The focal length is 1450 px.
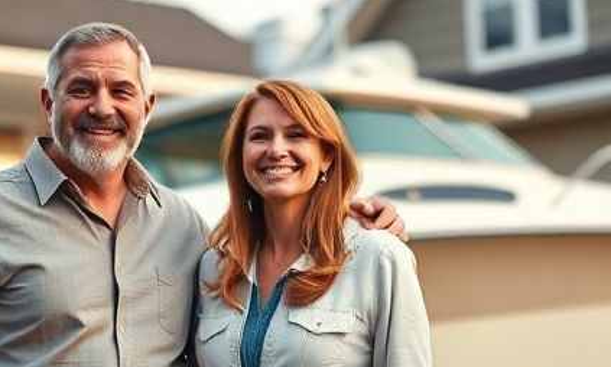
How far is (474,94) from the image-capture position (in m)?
8.45

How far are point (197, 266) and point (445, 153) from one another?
15.3 ft

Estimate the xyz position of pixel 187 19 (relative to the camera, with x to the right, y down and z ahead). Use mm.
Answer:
(-1643, -2276, 20013)

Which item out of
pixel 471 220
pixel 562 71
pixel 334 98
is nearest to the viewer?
pixel 471 220

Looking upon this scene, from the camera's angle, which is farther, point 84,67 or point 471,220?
point 471,220

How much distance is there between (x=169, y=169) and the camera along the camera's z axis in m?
7.47

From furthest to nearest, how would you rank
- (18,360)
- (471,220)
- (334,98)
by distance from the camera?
(334,98), (471,220), (18,360)

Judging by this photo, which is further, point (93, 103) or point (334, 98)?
point (334, 98)

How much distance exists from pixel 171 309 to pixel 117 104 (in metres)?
0.44

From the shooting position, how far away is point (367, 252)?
294 centimetres

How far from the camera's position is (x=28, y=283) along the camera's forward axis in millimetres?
2747

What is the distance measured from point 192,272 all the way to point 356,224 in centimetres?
36

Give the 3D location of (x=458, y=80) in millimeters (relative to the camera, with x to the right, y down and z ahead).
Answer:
(1488, -1006, 14201)

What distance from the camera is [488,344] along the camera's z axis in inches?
262

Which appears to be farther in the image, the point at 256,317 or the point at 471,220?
the point at 471,220

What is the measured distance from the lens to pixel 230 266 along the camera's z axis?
296 centimetres

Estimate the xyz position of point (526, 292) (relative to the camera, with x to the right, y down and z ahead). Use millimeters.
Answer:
(1019, 504, 6758)

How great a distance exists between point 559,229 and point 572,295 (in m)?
0.46

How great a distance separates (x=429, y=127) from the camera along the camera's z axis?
25.4ft

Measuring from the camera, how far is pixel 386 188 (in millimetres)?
6518

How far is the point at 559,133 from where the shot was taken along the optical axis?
13.1 metres

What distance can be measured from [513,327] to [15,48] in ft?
24.5

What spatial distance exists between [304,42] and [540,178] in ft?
19.9
